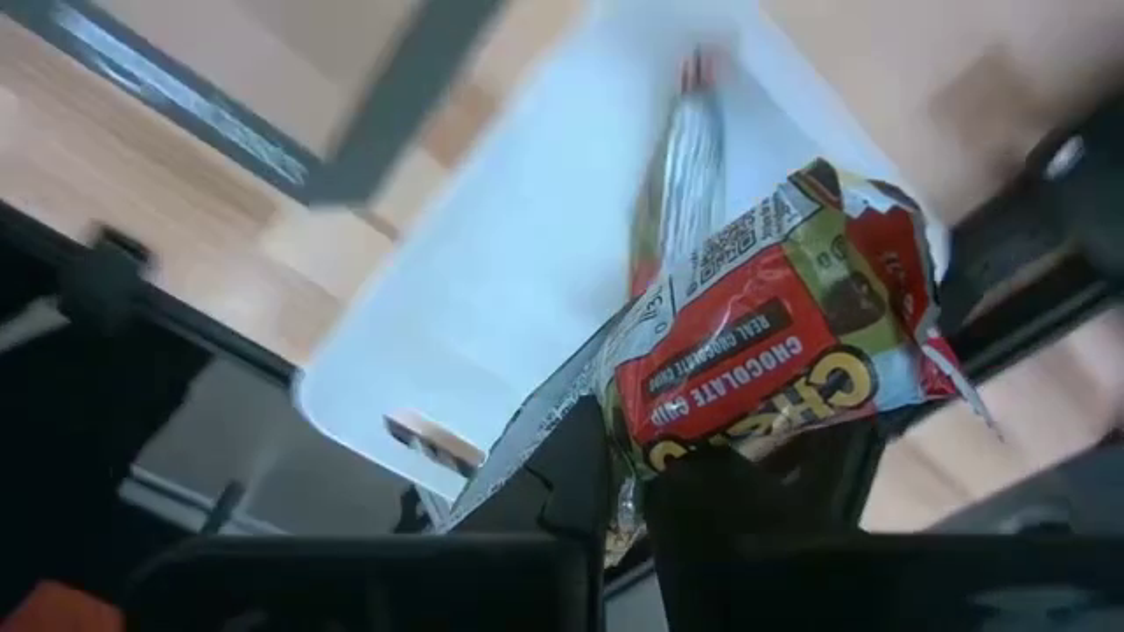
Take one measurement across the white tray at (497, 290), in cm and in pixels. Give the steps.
Real size: about 22.9 cm
Edges: (303, 409), (800, 56)
Size in the image = sqrt((800 - 303)^2 + (409 - 56)^2) = 610 px
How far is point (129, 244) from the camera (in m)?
0.262
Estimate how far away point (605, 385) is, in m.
0.091
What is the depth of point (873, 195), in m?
0.070
